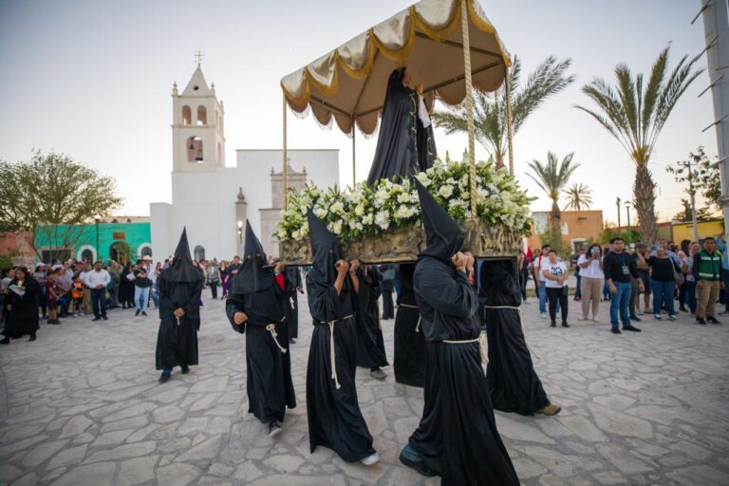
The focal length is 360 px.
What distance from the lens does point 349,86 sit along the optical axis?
219 inches

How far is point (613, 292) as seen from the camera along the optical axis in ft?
26.5

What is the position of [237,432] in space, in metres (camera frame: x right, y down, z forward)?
(-1.50, 2.24, 4.24)

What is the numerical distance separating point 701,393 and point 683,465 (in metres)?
2.19

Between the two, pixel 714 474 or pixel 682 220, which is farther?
pixel 682 220

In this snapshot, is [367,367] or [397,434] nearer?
[397,434]

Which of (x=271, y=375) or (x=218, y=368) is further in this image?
(x=218, y=368)

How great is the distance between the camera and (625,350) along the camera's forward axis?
674 centimetres

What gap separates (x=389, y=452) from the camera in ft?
12.0

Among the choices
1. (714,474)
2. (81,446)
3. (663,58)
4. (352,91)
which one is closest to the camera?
(714,474)

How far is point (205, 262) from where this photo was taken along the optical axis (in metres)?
23.2

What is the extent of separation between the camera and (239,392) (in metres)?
5.48

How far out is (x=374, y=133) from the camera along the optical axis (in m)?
6.56

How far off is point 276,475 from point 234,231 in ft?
102

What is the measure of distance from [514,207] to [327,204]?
1977 millimetres

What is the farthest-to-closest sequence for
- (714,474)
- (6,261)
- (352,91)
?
(6,261) > (352,91) > (714,474)

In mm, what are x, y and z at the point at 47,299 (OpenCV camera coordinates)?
(-10899, 1944, 12367)

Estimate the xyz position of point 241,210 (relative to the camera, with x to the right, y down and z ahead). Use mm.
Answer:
(-10993, -2929, 32125)

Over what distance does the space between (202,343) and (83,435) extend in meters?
4.59

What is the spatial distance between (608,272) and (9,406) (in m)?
11.3

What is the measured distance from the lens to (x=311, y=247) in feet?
12.9

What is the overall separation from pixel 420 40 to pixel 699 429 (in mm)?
5519

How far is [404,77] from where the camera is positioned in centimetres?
443
